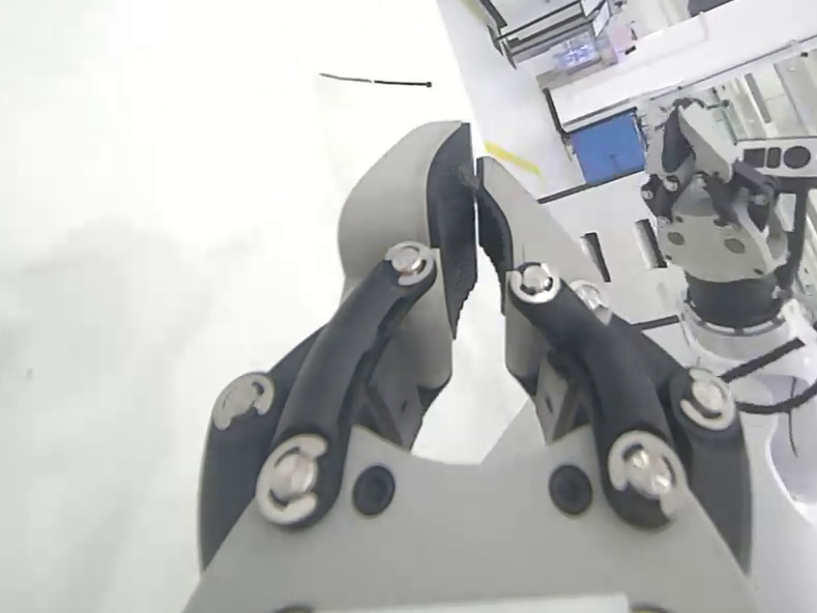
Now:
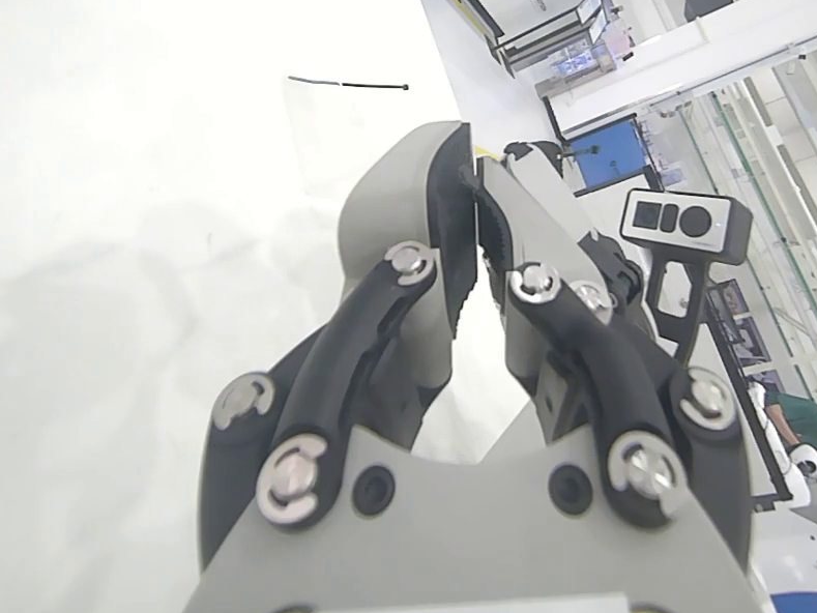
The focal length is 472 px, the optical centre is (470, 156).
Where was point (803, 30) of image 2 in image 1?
[804, 28]
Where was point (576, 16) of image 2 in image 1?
[579, 8]
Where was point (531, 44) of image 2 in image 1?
[534, 35]
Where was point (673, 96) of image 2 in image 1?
[674, 91]
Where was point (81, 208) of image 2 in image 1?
[127, 205]
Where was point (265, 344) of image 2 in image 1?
[293, 334]
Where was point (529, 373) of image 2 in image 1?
on the gripper
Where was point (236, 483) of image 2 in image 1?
on the gripper
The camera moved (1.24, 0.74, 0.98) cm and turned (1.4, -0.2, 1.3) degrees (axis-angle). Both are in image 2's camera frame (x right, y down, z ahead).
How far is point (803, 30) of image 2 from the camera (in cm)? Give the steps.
Match in image 1: (804, 28)
Lens distortion: small
Corrected for the turn = (804, 28) rotated by (-1.4, 0.2, -1.3) degrees = (801, 32)
Parallax in x = 801 - 803 = -2 px, too small to triangulate
Depth: about 267.0 cm
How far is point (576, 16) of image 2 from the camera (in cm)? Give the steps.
Match in image 1: (579, 8)
Lens distortion: small
Corrected for the turn = (579, 8) rotated by (-1.4, 0.2, -1.3) degrees = (577, 18)
Parallax in y = 18 - 16 = 2 px, too small to triangulate
Depth: about 365.5 cm
